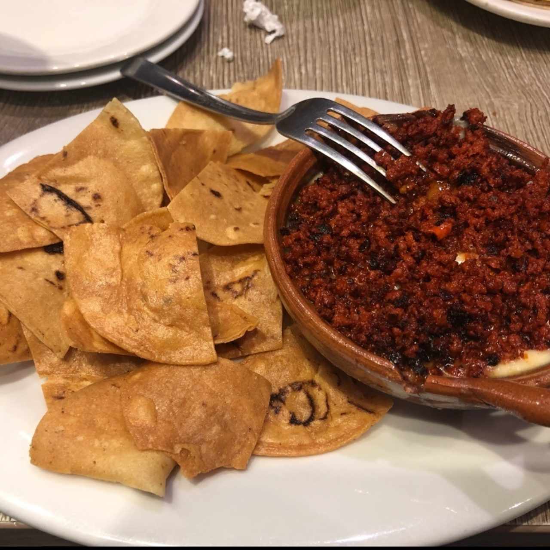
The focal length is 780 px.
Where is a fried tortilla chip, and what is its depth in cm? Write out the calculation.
Position in the image: (96, 176)
Edges: (29, 215), (151, 145)
Apparent size = √((151 - 29)² + (215 - 145)²) = 141 px
Real size ≈ 6.9 cm
Depth = focal length × real size / apparent size = 780 × 6.9 / 141 = 38.2 cm
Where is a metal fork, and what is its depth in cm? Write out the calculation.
Position in the image: (283, 121)
Edges: (123, 66), (408, 154)
Apparent size = √((408 - 123)² + (154 - 66)²) = 298 px
Real size ≈ 15.3 cm
Depth = focal length × real size / apparent size = 780 × 15.3 / 298 = 40.0 cm
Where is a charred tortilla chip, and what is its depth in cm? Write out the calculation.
Position in the image: (311, 401)
Edges: (245, 359), (361, 434)
Apparent size = √((361 - 245)² + (434 - 359)²) = 138 px
Real size ≈ 6.1 cm
Depth = focal length × real size / apparent size = 780 × 6.1 / 138 = 34.5 cm
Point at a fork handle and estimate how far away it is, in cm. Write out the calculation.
Position in the image: (190, 92)
Edges: (123, 65), (274, 123)
Apparent size = √((274 - 123)² + (123 - 65)²) = 162 px
Real size ≈ 9.0 cm
Depth = focal length × real size / apparent size = 780 × 9.0 / 162 = 43.3 cm
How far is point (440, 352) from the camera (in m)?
0.317
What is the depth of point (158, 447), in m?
0.320
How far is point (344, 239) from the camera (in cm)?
34.4
